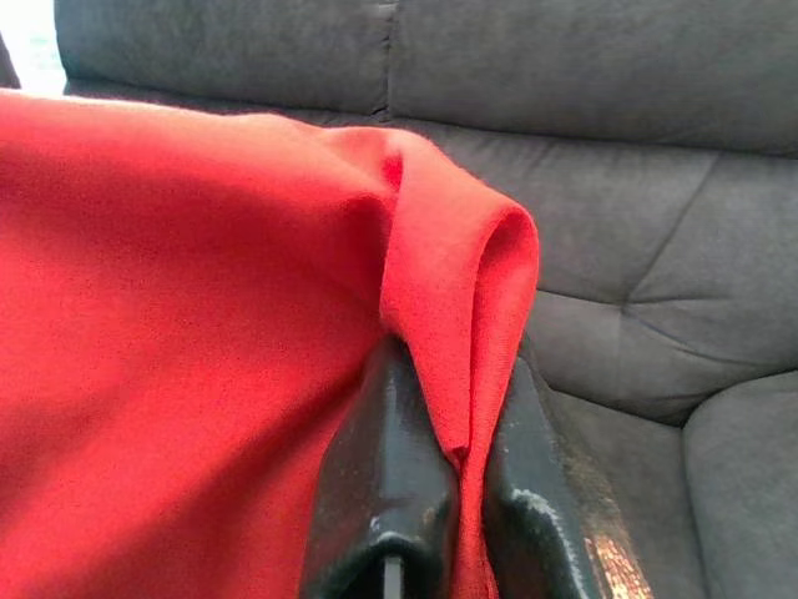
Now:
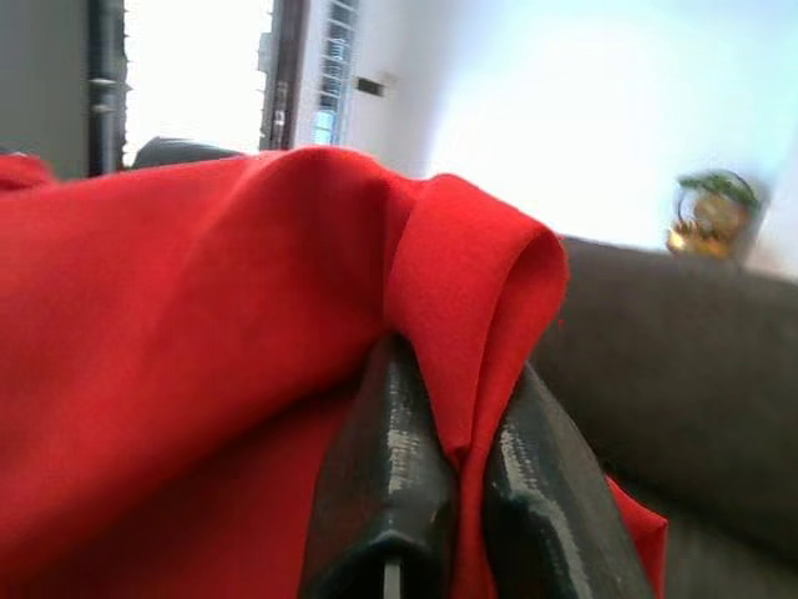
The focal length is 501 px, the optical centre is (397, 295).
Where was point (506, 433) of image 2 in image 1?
on the gripper
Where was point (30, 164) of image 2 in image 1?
out of view
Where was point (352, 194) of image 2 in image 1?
moved
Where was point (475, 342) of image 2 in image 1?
moved
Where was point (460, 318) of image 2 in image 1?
moved
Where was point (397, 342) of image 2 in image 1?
on the gripper
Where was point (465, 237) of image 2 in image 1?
moved
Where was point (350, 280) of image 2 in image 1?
moved
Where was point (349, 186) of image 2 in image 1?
moved
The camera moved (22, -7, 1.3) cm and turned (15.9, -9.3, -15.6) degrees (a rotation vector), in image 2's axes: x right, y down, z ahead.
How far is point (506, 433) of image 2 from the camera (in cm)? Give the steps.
Same point in image 1: it moves with the camera, so can't triangulate
Estimated depth: about 6.0 cm
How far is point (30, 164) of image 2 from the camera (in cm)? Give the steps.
Same point in image 1: out of view, so can't triangulate
Estimated depth: about 11.2 cm
